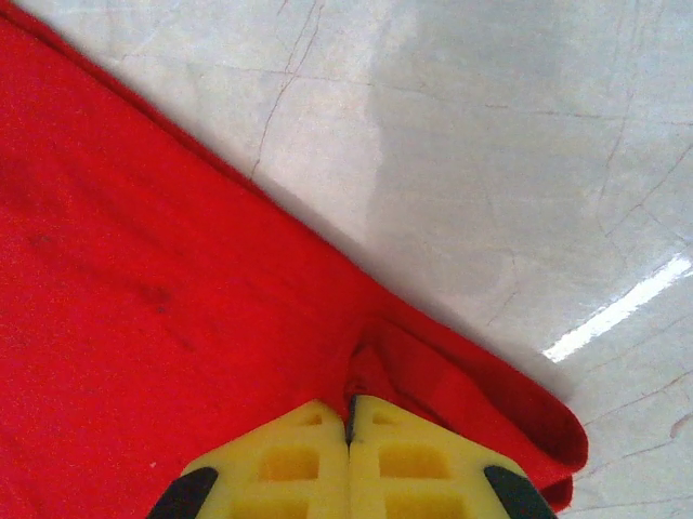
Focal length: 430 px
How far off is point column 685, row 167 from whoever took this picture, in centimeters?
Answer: 8.2
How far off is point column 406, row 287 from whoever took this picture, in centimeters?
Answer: 11.2
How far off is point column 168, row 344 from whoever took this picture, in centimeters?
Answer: 14.4
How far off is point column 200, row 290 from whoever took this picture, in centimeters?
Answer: 12.9
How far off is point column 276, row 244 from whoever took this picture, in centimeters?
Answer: 11.3
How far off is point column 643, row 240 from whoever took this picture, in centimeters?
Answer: 9.0
